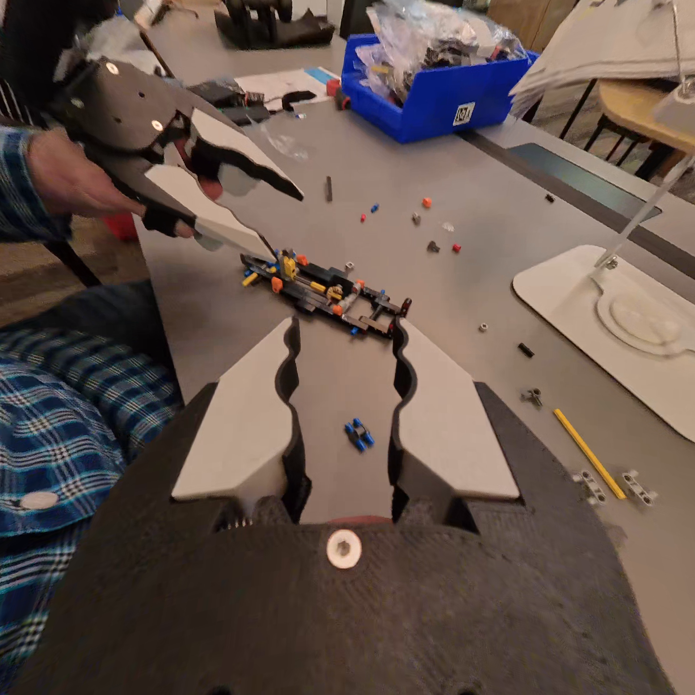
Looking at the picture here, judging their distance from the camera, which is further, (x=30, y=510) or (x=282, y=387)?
(x=30, y=510)

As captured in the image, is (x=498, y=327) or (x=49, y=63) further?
(x=498, y=327)

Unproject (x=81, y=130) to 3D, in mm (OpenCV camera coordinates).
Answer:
(-169, -138, 185)

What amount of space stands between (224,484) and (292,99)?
0.819m

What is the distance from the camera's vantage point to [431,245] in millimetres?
360

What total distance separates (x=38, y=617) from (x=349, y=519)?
0.154 metres

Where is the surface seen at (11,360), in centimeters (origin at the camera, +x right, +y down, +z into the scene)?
(-24.0, 0.9, 20.8)

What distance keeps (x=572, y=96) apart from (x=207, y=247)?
13.329 feet

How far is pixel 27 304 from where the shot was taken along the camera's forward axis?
115.7cm

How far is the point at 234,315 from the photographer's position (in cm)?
29.4

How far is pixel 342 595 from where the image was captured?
0.044m

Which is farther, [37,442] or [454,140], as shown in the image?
[454,140]

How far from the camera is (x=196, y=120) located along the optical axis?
0.745ft

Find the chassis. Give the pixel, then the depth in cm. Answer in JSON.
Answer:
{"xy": [323, 289], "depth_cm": 30.6}

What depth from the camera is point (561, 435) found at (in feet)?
0.787

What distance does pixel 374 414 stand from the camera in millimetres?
243

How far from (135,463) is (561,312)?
1.229 feet

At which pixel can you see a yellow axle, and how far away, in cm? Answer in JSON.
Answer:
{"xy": [588, 453], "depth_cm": 22.7}

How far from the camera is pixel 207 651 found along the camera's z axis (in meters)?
0.039
